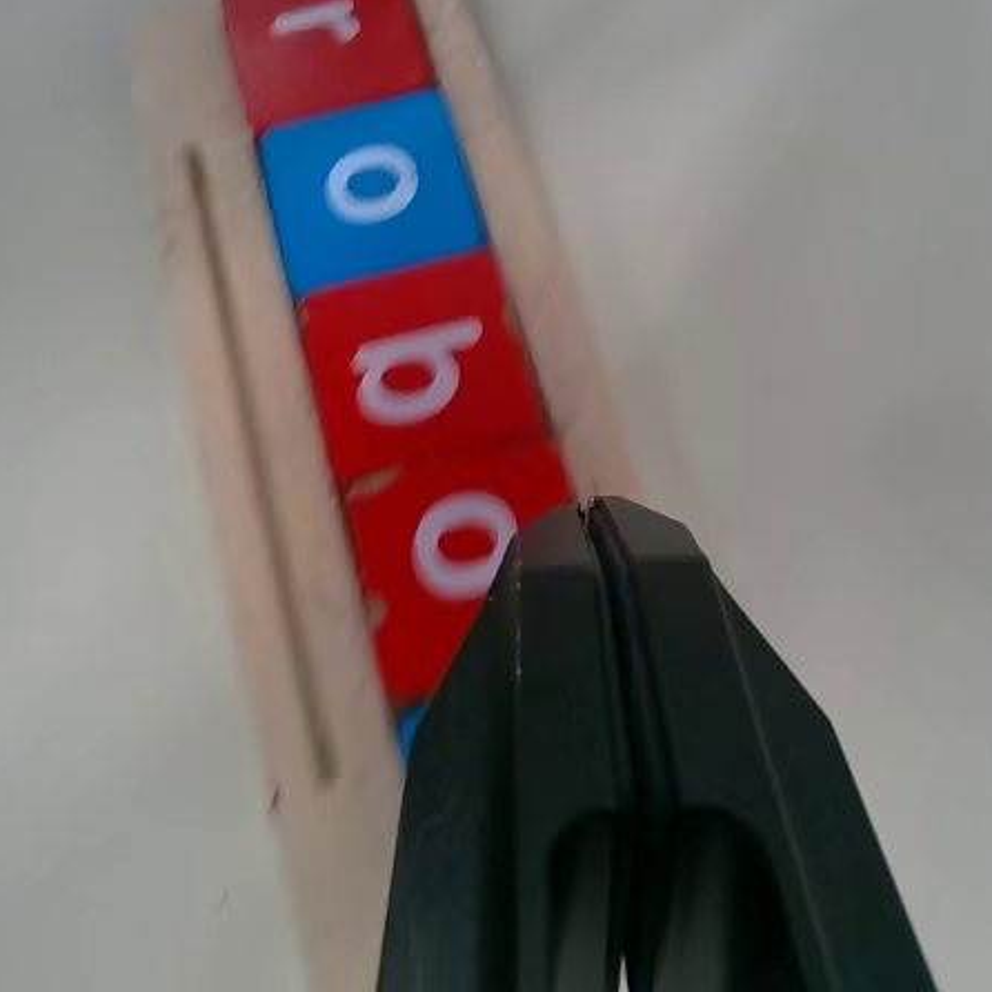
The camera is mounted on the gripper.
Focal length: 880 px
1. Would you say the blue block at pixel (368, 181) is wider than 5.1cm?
no
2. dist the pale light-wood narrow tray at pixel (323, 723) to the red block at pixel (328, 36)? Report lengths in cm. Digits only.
11.6
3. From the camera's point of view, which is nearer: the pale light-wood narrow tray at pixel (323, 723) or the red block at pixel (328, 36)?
pale light-wood narrow tray
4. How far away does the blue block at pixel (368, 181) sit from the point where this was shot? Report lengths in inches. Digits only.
5.7
